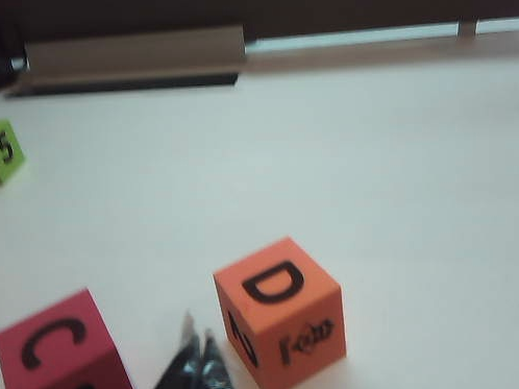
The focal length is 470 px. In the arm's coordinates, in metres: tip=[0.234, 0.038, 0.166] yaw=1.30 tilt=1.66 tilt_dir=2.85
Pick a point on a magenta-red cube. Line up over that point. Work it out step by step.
Magenta-red cube: at (62, 366)
Where the gripper would land: below the image
Error right in the image ≈ -0.094 m
Error up in the image ≈ 0.088 m
Image right, in the arm's axes = (cos(yaw), sin(yaw)) = (cos(1.30), sin(1.30)) = (0.267, 0.964)
Image up, in the arm's axes = (-sin(yaw), cos(yaw)) = (-0.964, 0.267)
Move = error right × image right + error up × image up = -0.094 × (0.267, 0.964) + 0.088 × (-0.964, 0.267) = (-0.110, -0.067) m
New position = tip + move = (0.234, 0.038) + (-0.110, -0.067) = (0.124, -0.029) m
Length of the move = √((-0.110)² + (-0.067)²) = 0.129 m
Lined up before moving (within 0.02 m)? 0.129 ≥ 0.02, so no
